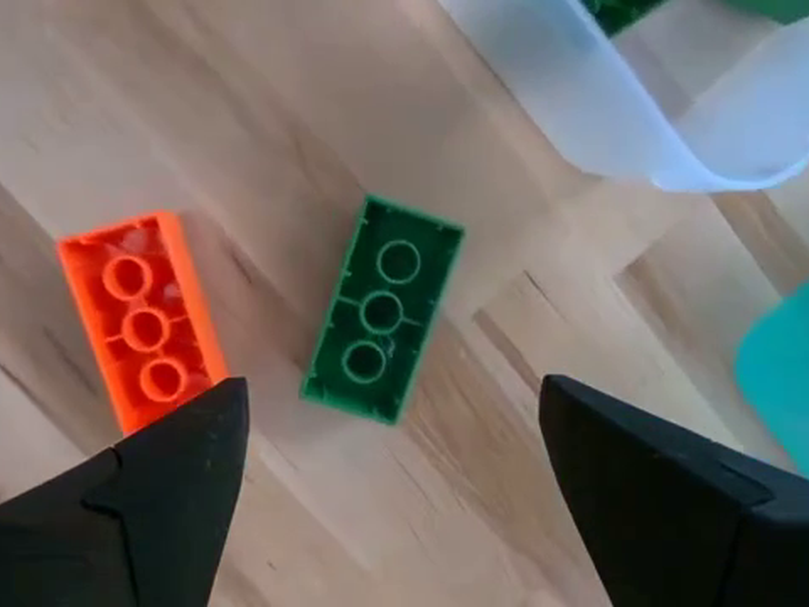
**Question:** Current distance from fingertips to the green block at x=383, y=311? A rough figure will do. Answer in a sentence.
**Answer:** The gap from the gripper tips to the green block at x=383, y=311 is around 6 centimeters.

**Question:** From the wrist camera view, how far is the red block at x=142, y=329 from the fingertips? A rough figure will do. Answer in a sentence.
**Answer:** The red block at x=142, y=329 lies roughly 9 centimeters from the fingertips.

